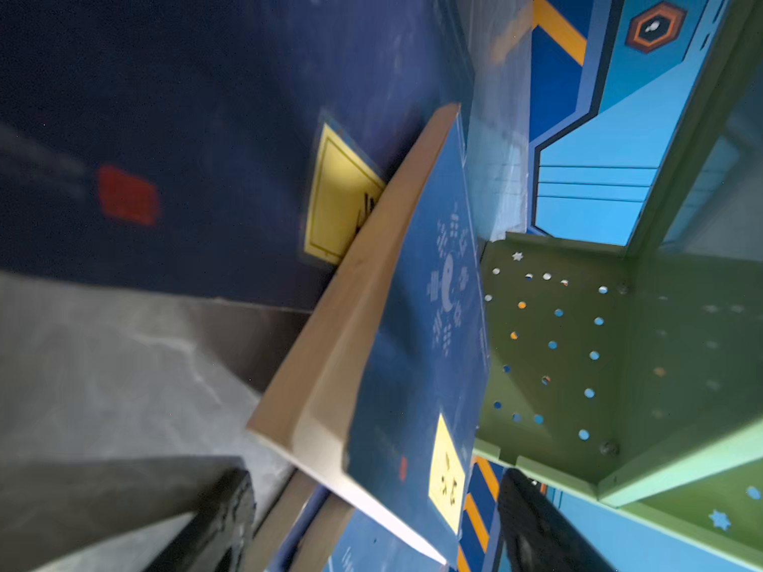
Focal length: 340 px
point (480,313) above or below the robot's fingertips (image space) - Above.
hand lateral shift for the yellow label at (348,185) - 0.7 cm to the left.
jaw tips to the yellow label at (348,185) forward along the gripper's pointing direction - 3.6 cm.
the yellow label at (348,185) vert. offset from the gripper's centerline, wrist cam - 7.1 cm up.
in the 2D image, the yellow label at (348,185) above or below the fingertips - Above.
